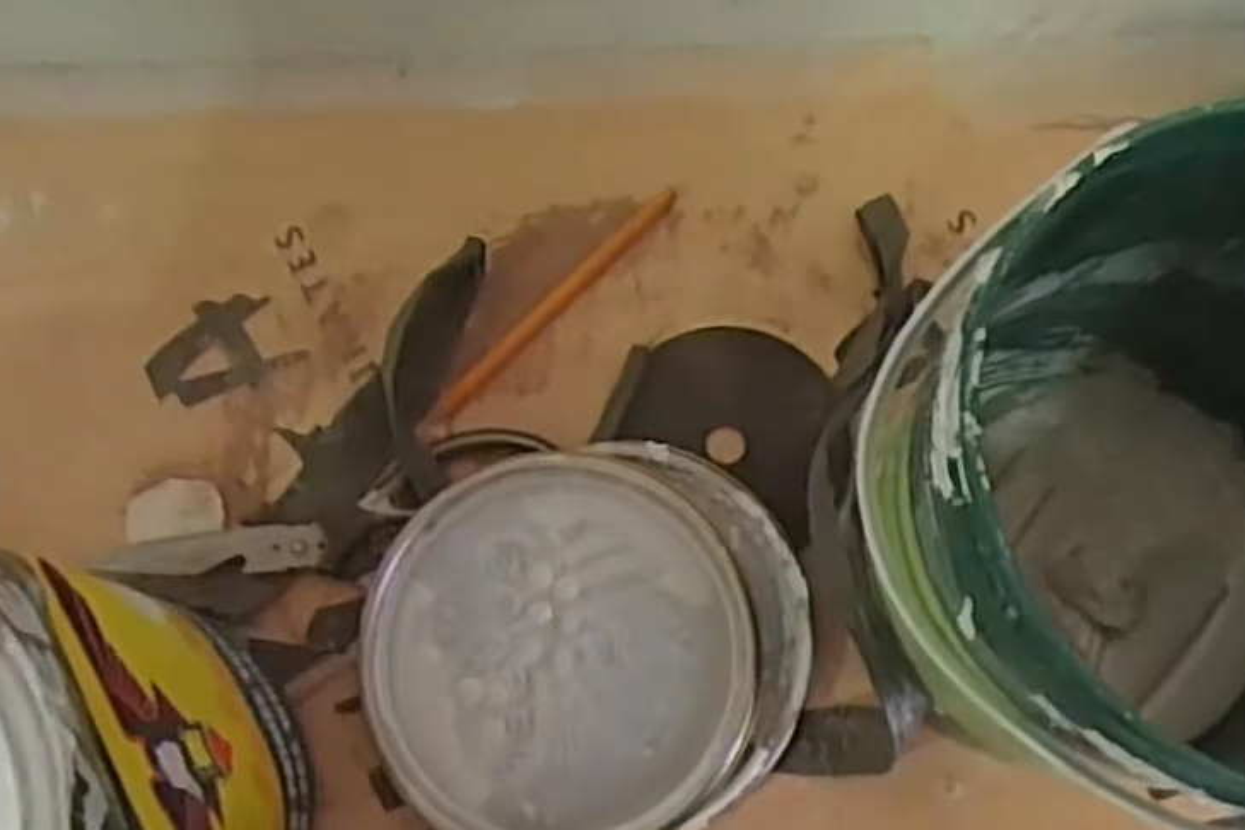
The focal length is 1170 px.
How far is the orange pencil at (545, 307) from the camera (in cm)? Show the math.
Edge pixels: (671, 186), (422, 437)
Real size across the view ≈ 15.2 cm
Size in pixels = √((671 − 422)² + (437 − 186)²) = 354 px
Depth = focal length × real size / size in pixels = 1170 × 15.2 / 354 = 50.2 cm
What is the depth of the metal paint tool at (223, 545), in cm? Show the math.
Edge pixels: (93, 563), (326, 548)
Real size across the view ≈ 9.6 cm
Size in pixels = √((326 − 93)² + (563 − 548)²) = 233 px
Depth = focal length × real size / size in pixels = 1170 × 9.6 / 233 = 48.2 cm
